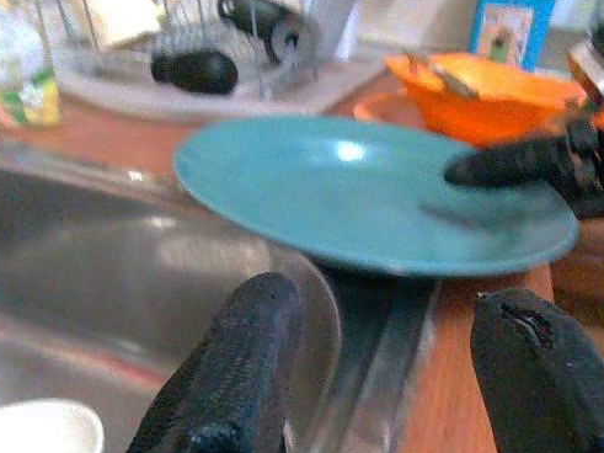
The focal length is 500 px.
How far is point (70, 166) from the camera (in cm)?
35.2
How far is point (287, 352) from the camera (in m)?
0.082
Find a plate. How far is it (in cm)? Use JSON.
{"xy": [351, 192], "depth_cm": 33.7}
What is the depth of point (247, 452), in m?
0.061
